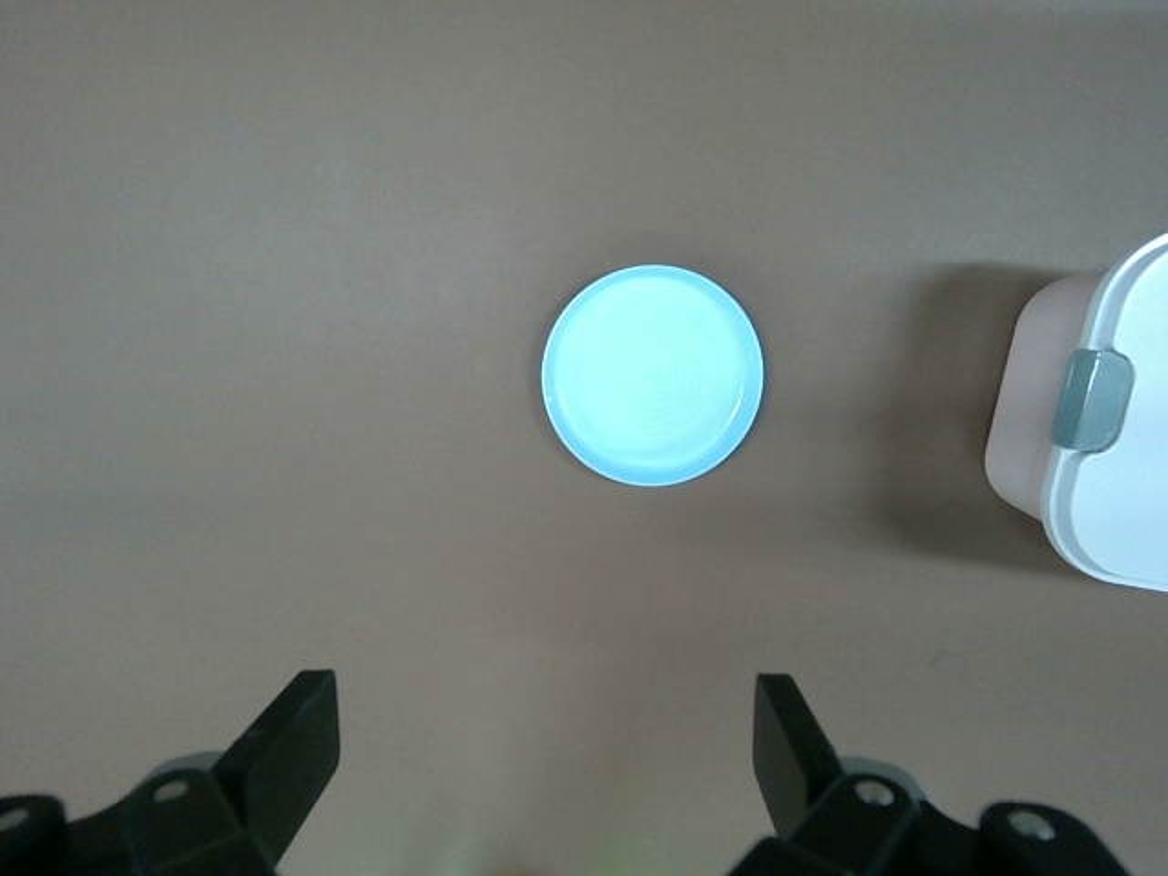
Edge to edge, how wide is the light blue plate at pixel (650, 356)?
18.5 centimeters
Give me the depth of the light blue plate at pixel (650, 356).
60.5 centimeters
